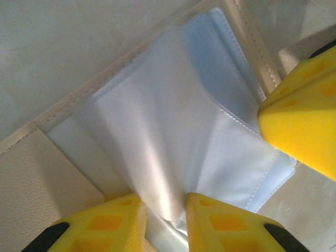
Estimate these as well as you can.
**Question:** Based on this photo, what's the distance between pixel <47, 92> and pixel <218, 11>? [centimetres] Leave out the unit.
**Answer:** 8.3

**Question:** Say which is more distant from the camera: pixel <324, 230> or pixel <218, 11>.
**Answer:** pixel <324, 230>

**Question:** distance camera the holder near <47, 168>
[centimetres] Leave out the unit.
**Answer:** 8.1

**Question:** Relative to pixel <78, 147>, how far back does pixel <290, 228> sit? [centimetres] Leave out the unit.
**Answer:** 4.9

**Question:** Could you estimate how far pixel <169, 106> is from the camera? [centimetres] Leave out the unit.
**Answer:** 9.2

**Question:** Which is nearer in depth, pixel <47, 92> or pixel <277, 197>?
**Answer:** pixel <47, 92>

